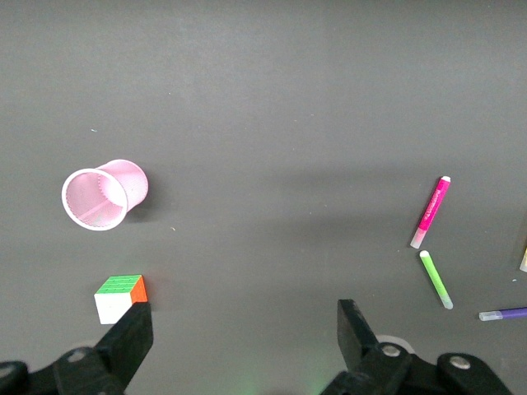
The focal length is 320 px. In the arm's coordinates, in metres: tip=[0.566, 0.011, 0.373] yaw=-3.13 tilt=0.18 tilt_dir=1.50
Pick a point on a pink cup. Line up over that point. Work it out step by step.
Pink cup: pixel (100, 195)
Spot straight below the gripper: (262, 179)
Offset right in the picture ~ -0.268 m
Offset up in the picture ~ -0.018 m
Picture right, in the arm's axes = (cos(yaw), sin(yaw)) = (cos(-3.13), sin(-3.13)) = (-1.000, -0.012)
Picture up, in the arm's axes = (-sin(yaw), cos(yaw)) = (0.012, -1.000)
Move = offset right * picture right + offset up * picture up = -0.268 * (-1.000, -0.012) + (-0.018) * (0.012, -1.000) = (0.268, 0.021) m
Goal = tip + move = (0.566, 0.011) + (0.268, 0.021) = (0.834, 0.032) m
Length of the move = sqrt(0.268**2 + 0.021**2) = 0.269 m
Already lined up (within 0.02 m)? 0.269 >= 0.02, so no
